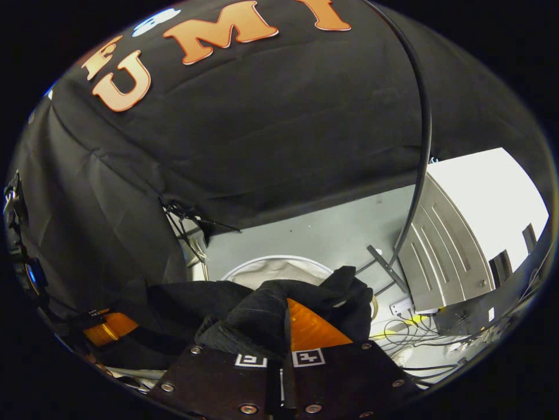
Estimate the real-world distance between the surface at (247, 217) and the surface at (207, 201). Use mm.
278
Which is closest to the camera between the surface at (248, 230) and the surface at (138, 163)?
surface at (138, 163)
Estimate depth: the surface at (126, 184). Use mm.
754
